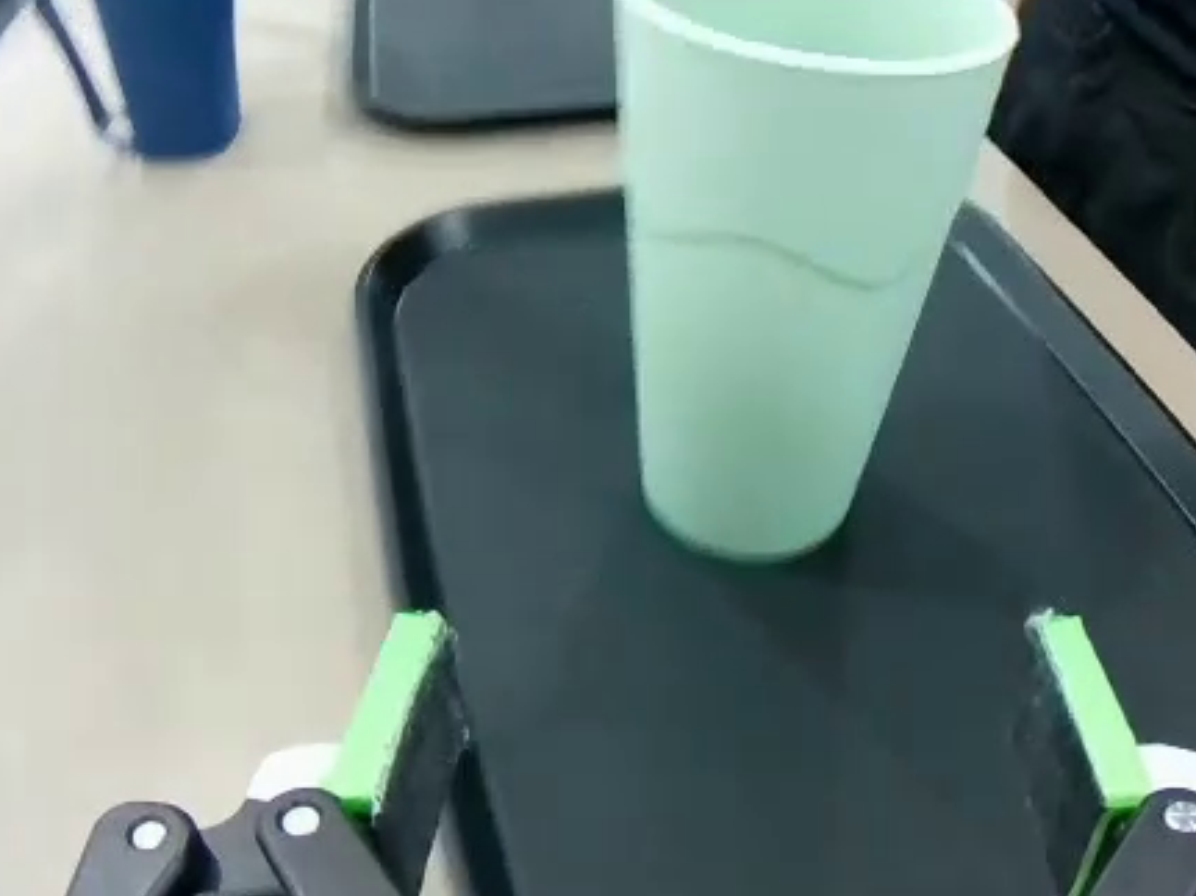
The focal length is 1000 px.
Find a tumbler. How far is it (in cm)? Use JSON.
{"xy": [803, 234], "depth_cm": 21.3}
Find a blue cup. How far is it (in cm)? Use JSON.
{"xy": [165, 23], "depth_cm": 38.3}
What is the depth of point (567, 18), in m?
0.595
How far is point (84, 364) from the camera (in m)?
0.328
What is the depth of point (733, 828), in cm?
22.8
